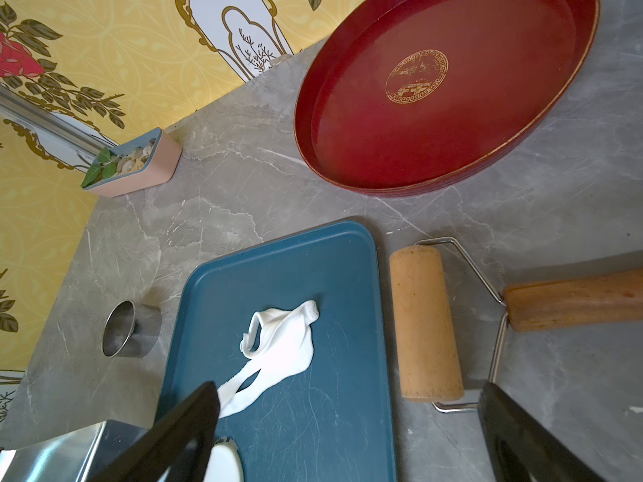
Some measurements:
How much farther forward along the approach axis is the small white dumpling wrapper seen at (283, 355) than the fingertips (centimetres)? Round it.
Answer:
The small white dumpling wrapper seen at (283, 355): 12 centimetres.
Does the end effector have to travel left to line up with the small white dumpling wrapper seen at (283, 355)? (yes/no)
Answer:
yes
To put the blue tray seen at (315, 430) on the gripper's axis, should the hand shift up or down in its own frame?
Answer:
To aim directly at the blue tray seen at (315, 430), the end effector must shift, in its own frame, down.
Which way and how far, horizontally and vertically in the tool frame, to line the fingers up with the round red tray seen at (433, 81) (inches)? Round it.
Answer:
The in-plane displacement from the gripper axis to the round red tray seen at (433, 81) amounts to 4 inches to the right and 4 inches up.
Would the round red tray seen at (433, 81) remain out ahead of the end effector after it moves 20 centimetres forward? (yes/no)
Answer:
yes
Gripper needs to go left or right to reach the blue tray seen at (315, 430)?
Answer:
For the blue tray seen at (315, 430), it's left.
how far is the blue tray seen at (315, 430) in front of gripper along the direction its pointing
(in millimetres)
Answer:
71 millimetres from the fingertips.
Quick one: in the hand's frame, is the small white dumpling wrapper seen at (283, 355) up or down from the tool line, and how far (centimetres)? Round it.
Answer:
The TCP, moving up or down in the end effector's frame to center on the small white dumpling wrapper seen at (283, 355), needs to go 11 centimetres down.
